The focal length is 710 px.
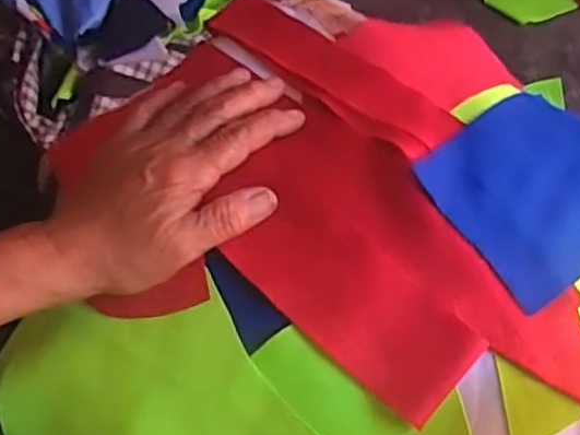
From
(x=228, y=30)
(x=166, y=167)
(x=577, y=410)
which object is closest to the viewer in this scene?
(x=577, y=410)

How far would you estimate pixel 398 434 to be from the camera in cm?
35.5

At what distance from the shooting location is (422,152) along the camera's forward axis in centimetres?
39.5

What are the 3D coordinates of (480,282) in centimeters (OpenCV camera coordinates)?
(10.0, 3.4, 36.4)

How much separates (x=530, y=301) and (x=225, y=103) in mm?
209

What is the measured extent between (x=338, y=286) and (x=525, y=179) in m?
0.129

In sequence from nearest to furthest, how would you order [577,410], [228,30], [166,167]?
[577,410], [166,167], [228,30]

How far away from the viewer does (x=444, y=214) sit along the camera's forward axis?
0.381 meters

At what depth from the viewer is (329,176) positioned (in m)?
0.400

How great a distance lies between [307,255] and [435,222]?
71 millimetres

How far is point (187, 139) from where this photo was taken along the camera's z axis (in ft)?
1.372

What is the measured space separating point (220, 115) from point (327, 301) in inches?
5.00

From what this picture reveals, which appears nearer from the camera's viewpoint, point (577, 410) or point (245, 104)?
point (577, 410)

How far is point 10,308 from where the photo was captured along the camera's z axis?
0.387m

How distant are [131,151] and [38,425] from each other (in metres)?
0.168

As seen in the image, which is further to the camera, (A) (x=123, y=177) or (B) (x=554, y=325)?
(A) (x=123, y=177)

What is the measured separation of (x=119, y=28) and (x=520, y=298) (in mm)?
757

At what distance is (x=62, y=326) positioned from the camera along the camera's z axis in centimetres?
42.1

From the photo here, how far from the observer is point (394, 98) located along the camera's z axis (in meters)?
0.427

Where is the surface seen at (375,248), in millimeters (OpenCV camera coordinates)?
(45, 17, 375)

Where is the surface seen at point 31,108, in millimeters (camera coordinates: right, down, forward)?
(-322, -134, 983)

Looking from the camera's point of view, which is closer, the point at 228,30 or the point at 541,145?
the point at 541,145

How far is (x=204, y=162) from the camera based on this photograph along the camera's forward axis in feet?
1.349
